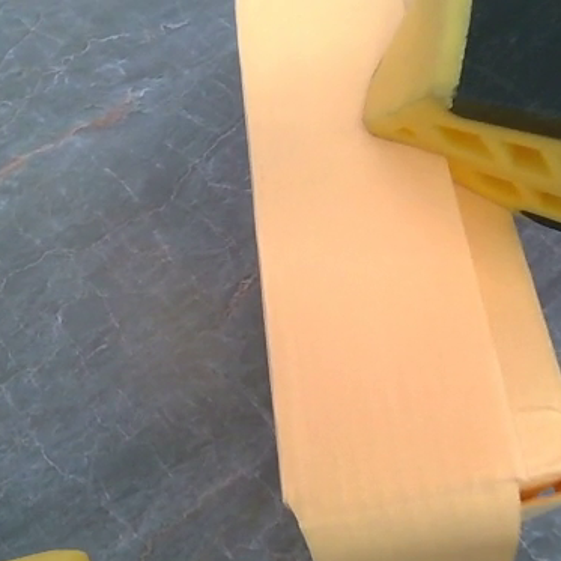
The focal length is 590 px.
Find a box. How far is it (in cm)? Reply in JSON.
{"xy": [384, 346], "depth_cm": 10.4}
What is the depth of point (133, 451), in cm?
19.8
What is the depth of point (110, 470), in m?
0.194
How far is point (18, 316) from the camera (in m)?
0.212
